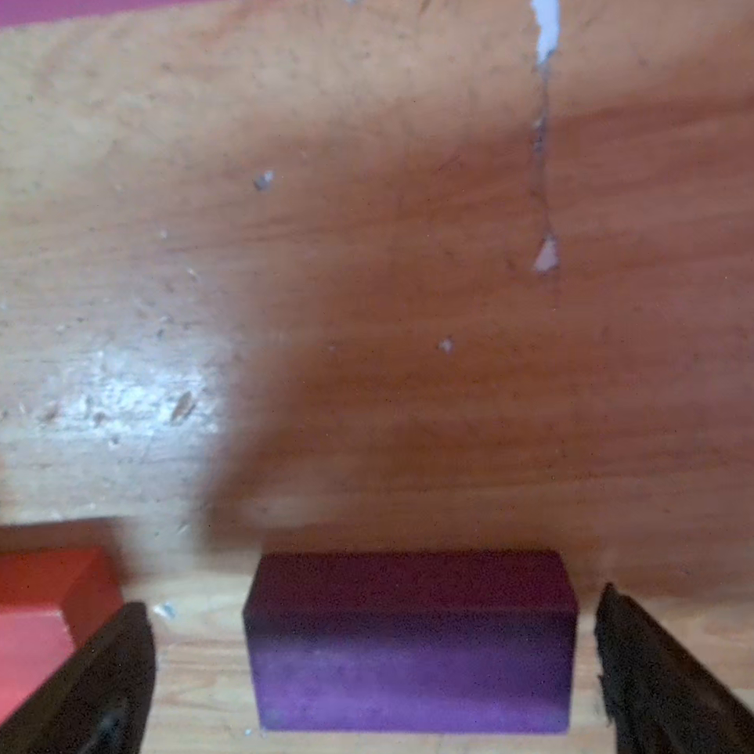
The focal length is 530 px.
**Question:** What side-to-side motion aligns the claw with the purple block at x=409, y=651? A rough figure will do.
**Answer:** 5mm right

